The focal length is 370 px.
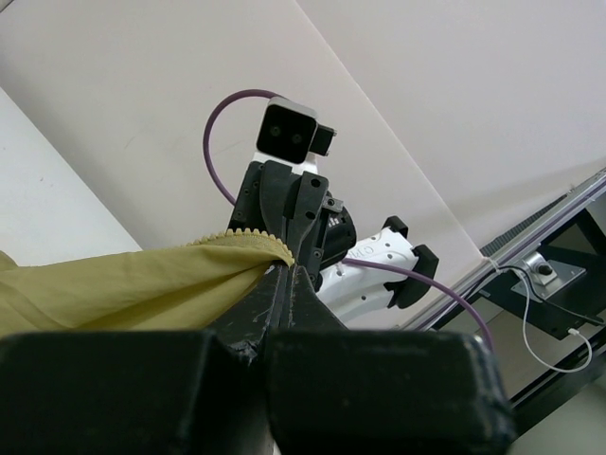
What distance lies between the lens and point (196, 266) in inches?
5.68

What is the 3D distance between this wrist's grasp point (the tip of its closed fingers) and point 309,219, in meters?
0.100

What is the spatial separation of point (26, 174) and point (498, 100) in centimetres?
86.5

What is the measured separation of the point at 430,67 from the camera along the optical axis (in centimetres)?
74.3

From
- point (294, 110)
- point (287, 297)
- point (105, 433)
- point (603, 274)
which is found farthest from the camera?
point (603, 274)

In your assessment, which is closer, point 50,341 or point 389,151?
point 50,341

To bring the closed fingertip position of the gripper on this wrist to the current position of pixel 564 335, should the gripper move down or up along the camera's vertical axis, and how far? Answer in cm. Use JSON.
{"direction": "down", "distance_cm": 16.3}

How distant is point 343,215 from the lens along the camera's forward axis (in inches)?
14.66

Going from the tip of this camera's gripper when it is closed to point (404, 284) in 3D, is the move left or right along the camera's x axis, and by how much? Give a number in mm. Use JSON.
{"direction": "right", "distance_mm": 152}

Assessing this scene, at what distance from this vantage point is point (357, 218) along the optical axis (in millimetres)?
777

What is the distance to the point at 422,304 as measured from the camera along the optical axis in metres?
0.803

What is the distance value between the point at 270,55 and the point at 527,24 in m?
0.512

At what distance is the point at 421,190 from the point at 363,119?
0.187 metres

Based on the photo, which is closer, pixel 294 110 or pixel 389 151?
pixel 294 110

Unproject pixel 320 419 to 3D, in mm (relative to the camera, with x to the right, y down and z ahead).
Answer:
(1, 15, 30)

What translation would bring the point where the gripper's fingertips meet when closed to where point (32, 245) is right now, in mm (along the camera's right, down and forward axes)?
(-347, 3, 331)

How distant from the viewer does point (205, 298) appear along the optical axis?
0.473 ft

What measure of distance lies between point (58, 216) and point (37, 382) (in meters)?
0.652

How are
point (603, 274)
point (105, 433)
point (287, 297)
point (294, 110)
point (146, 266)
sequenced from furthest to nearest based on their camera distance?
point (603, 274)
point (294, 110)
point (146, 266)
point (287, 297)
point (105, 433)

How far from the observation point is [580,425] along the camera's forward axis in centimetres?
240.9

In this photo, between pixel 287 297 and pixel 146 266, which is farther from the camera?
pixel 146 266

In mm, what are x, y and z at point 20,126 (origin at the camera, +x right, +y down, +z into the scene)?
(-514, -189, 668)

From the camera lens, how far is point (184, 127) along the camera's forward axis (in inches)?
30.21

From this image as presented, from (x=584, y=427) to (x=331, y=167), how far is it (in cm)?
278.3

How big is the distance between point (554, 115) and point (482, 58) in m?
0.187

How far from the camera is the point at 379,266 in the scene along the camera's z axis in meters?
0.470

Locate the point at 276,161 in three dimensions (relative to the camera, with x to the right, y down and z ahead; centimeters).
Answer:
(-2.2, -5.6, 30.1)
